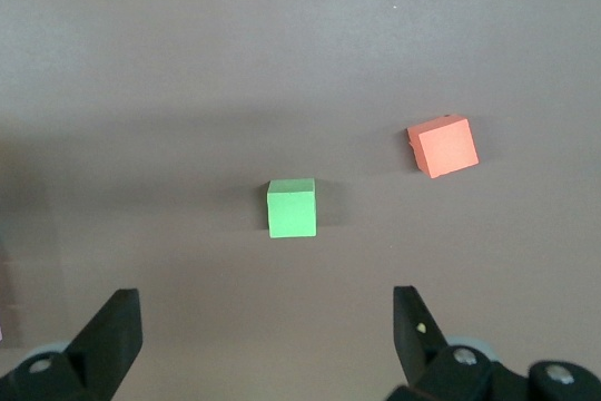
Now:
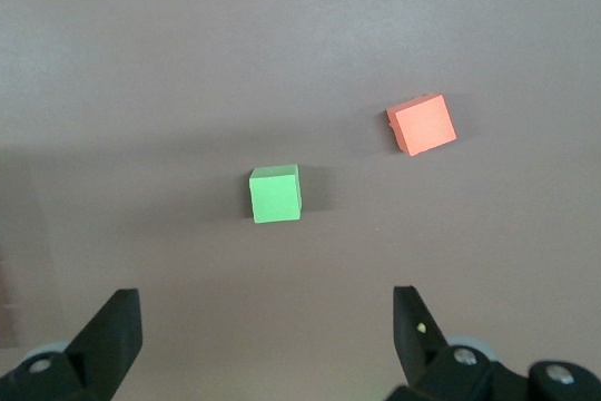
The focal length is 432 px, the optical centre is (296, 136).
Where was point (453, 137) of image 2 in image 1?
[475, 162]
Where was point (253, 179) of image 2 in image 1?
[270, 194]
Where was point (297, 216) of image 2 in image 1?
[313, 233]
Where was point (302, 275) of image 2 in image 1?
[312, 289]
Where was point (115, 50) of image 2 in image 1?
[134, 54]
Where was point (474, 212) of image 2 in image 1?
[489, 234]
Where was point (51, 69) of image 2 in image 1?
[68, 70]
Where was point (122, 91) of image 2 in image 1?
[140, 96]
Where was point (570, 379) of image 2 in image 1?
on the gripper
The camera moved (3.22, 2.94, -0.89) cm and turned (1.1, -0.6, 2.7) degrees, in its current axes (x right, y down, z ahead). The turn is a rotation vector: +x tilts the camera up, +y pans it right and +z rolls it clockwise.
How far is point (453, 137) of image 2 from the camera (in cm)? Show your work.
Same point in image 1: (475, 162)
Lens distortion: small
Without the rotation = (475, 162) rotated by (-1.1, 0.6, -2.7) degrees = (482, 162)
Disparity in x = 482 − 453 = 29 px
Pixels from centre = 482 − 296 = 186 px
Depth = (focal length × move right − pixels from centre × move ahead) / disparity = (432 × 3.22 − 186 × (-0.89)) / 29 = (1391.04 − (-165.54)) / 29 = 1556.58 / 29 = 53.7 cm
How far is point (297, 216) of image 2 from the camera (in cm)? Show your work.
Same point in image 1: (313, 233)
Lens distortion: small
Without the rotation = (313, 233) rotated by (-1.1, 0.6, -2.7) degrees = (322, 241)
Disparity in x = 322 − 297 = 25 px
Pixels from centre = 322 − 296 = 26 px
Depth = (focal length × move right − pixels from centre × move ahead) / disparity = (432 × 3.22 − 26 × (-0.89)) / 25 = (1391.04 − (-23.14)) / 25 = 1414.18 / 25 = 56.6 cm
